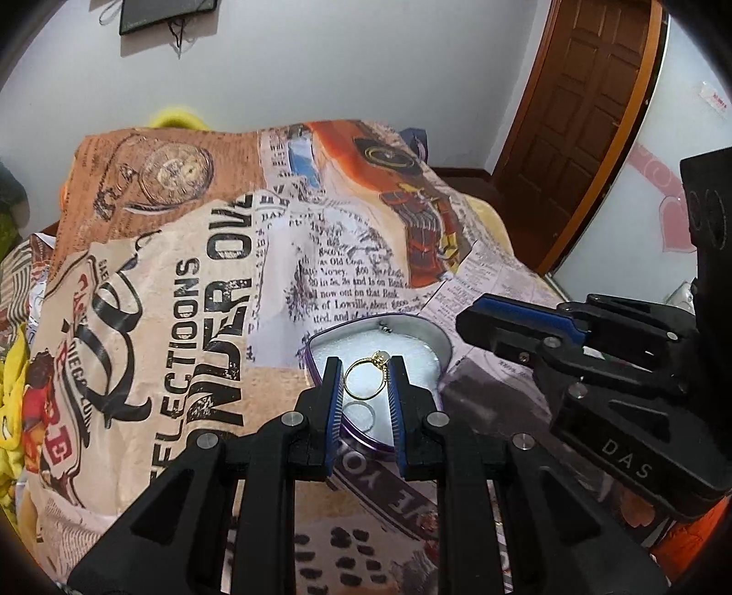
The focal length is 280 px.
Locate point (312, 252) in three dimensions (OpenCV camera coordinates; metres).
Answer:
(-0.048, -0.037, 0.242)

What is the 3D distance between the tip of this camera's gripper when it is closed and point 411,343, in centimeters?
8.2

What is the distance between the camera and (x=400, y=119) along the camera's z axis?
4.328ft

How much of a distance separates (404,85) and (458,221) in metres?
1.255

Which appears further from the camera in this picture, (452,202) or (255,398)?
(452,202)

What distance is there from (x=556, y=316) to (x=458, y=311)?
0.146 m

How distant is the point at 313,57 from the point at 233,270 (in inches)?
47.30

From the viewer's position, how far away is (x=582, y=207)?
844mm

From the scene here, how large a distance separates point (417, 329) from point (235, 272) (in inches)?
6.06

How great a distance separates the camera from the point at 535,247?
149.0 cm

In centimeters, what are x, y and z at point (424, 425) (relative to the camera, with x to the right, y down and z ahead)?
(1.7, 3.9, 7.7)

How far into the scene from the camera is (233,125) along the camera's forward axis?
0.962 metres

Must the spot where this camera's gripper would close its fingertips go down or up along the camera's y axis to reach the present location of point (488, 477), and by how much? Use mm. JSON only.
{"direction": "down", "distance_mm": 18}

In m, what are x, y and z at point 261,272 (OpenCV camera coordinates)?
(-0.086, -0.019, 0.218)

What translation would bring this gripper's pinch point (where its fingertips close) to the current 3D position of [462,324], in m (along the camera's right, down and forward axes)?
(0.044, -0.021, -0.008)

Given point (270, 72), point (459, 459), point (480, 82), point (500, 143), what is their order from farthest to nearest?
1. point (500, 143)
2. point (480, 82)
3. point (270, 72)
4. point (459, 459)

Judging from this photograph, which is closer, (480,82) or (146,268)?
(146,268)

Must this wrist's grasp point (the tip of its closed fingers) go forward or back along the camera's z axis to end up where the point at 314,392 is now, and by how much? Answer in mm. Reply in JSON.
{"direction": "back", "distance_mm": 35}

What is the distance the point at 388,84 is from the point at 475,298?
1361 mm

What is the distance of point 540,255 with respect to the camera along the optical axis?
1448 mm

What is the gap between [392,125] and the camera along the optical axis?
133.2cm

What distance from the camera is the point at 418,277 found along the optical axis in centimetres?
28.1

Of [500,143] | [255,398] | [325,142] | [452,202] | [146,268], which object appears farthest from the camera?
[500,143]

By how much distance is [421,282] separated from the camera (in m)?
0.279

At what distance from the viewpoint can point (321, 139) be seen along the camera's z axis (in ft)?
1.768

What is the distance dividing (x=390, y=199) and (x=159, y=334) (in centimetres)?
36.5

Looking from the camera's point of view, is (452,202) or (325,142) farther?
(325,142)
